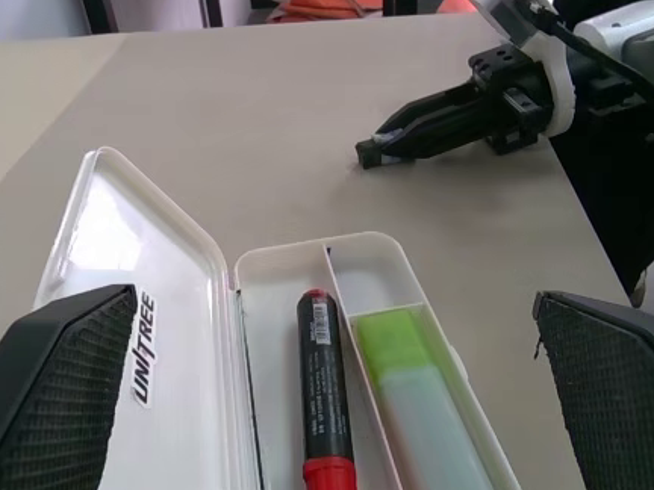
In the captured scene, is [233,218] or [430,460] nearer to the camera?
[430,460]

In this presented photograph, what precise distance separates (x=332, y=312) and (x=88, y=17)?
1.139 metres

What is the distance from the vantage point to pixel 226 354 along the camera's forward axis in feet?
0.799

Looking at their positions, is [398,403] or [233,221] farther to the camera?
[233,221]

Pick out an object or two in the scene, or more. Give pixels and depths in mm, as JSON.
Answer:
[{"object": "red marker", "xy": [324, 445], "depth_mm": 204}]

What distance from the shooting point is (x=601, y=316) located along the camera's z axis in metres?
0.085

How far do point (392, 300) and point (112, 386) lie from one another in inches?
8.37

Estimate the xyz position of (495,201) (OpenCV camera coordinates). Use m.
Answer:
(0.098, -0.025, 0.353)

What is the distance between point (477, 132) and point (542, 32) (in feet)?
0.214

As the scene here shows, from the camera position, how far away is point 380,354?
9.40 inches

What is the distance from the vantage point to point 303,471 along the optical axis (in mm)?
201

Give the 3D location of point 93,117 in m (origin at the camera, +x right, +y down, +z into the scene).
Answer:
(-0.195, -0.107, 0.493)

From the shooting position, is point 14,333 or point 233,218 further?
point 233,218

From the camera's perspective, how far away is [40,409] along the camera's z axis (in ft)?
0.209

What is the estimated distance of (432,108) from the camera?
38.1cm

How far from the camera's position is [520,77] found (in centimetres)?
35.7

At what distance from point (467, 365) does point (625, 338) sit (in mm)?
183

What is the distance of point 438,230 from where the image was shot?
334mm
